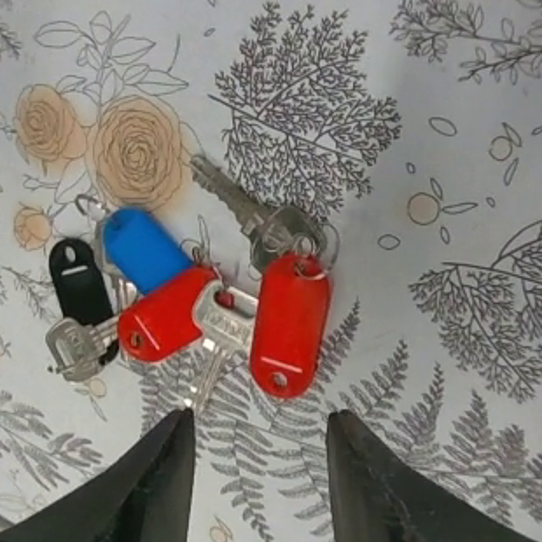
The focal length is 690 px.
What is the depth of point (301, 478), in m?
0.235
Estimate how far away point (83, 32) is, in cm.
22.6
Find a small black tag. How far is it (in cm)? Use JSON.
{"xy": [77, 277], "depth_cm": 25.2}
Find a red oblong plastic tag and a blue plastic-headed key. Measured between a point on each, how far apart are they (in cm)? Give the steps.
Red oblong plastic tag: pixel (291, 324), depth ≈ 21.3 cm
Blue plastic-headed key: pixel (145, 249), depth ≈ 23.2 cm
Gap in the image plane ≈ 5.5 cm
Depth gap = 23.2 − 21.3 = 1.9 cm
Total distance = √(gap in the image plane² + depth gap²) = √(5.5² + 1.9²) = 5.8 cm
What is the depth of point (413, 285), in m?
0.199
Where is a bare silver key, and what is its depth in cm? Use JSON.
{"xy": [256, 221], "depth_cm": 21.5}
